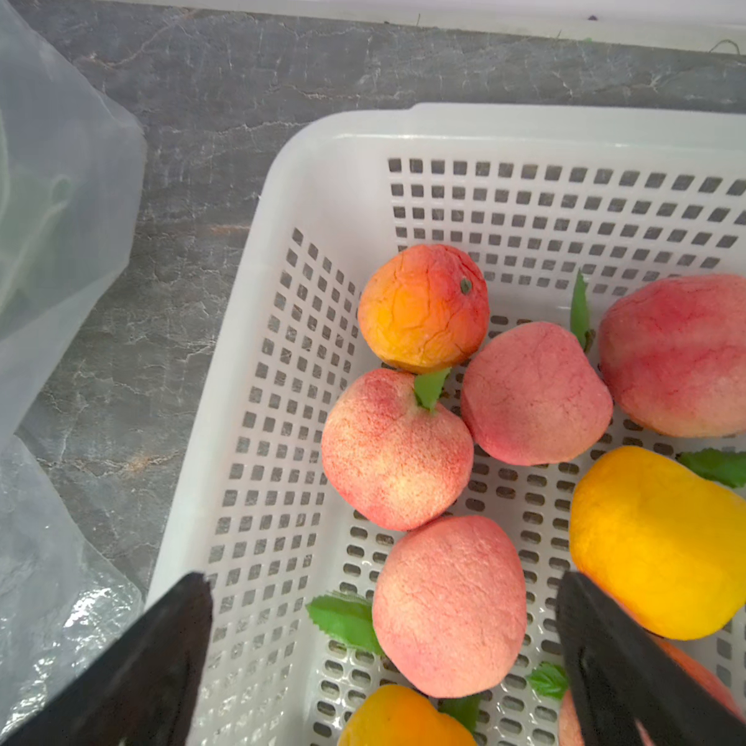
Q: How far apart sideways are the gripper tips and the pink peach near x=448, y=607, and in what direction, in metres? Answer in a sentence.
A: In the left-right direction, the pink peach near x=448, y=607 is displaced from the claw by 0.027 metres right.
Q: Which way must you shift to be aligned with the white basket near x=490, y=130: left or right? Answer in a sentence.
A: The lateral correction needed for the white basket near x=490, y=130 is to the right.
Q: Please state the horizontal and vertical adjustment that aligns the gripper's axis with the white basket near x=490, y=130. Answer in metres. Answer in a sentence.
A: The in-plane displacement from the gripper axis to the white basket near x=490, y=130 amounts to 0.046 metres right and 0.091 metres up.
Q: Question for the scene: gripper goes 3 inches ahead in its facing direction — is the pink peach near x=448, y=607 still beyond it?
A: no
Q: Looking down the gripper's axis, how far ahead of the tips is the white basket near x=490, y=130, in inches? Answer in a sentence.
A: The approach-axis offset between the TCP and the white basket near x=490, y=130 is 5.6 inches.
